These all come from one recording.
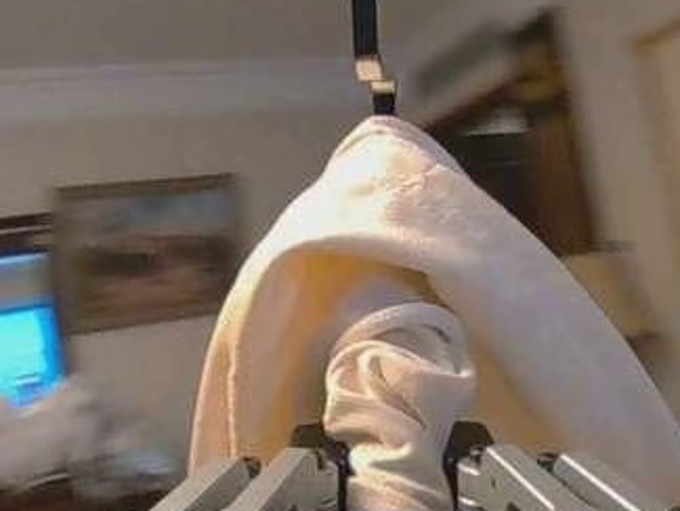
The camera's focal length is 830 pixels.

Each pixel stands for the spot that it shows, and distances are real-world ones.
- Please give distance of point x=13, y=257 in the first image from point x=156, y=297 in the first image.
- 0.6 metres.
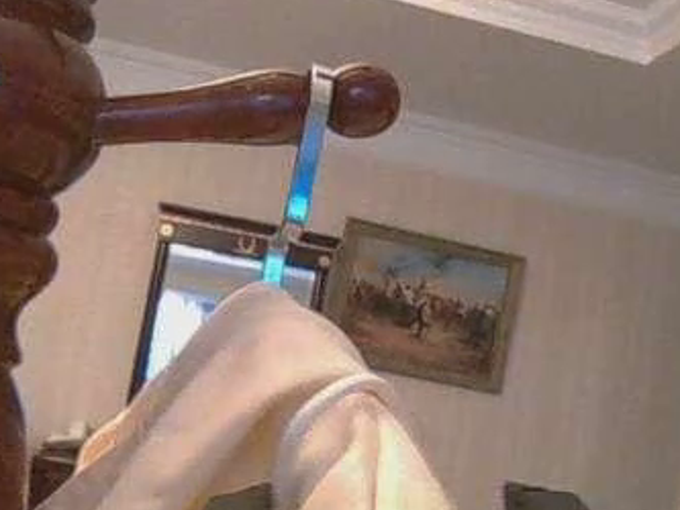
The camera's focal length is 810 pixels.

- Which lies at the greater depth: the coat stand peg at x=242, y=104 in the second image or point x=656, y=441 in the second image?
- Point x=656, y=441 in the second image.
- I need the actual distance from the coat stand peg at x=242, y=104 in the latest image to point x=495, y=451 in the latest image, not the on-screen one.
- 3.4 metres.
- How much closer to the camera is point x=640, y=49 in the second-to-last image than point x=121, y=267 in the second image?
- 0.5 metres.
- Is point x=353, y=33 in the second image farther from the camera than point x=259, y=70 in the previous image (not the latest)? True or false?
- False.
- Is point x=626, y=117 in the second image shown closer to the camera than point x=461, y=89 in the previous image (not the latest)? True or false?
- True.
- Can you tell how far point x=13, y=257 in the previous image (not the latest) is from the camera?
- 3.3 metres.
